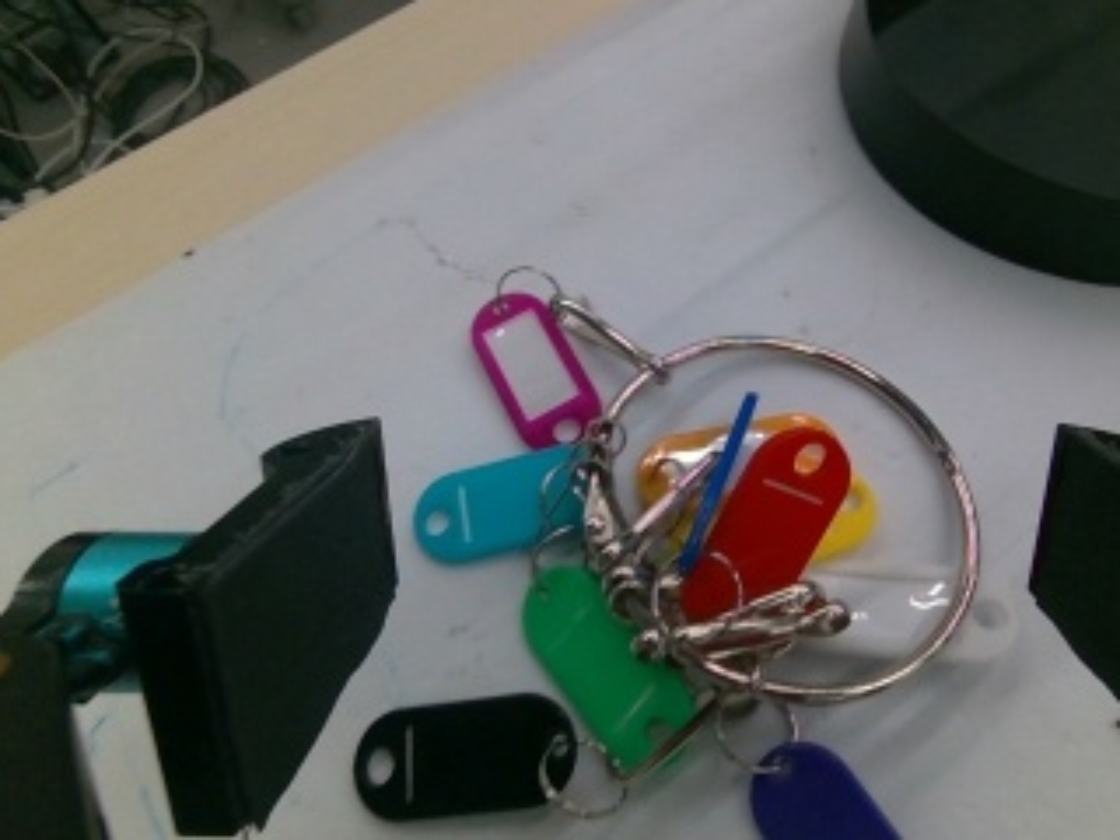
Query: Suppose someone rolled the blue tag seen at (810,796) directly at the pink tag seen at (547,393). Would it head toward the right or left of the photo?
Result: Left.
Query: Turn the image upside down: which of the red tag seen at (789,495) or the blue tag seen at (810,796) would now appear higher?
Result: The blue tag.
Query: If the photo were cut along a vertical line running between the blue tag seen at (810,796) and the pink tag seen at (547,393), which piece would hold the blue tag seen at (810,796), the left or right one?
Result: Right.
